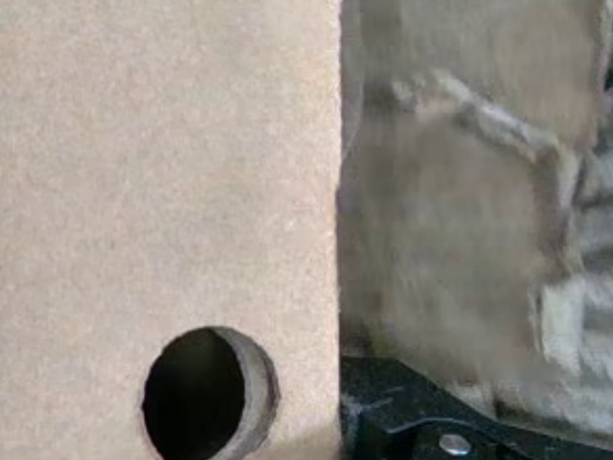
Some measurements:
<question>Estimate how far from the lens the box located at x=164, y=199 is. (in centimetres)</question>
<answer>About 11.6 cm</answer>
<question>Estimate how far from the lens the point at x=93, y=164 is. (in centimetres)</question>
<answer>About 11.1 cm</answer>
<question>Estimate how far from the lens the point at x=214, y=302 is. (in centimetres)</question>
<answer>About 11.9 cm</answer>
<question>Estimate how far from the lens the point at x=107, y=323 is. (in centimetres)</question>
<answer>About 11.2 cm</answer>
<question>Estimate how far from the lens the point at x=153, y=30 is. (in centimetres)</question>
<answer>About 11.6 cm</answer>
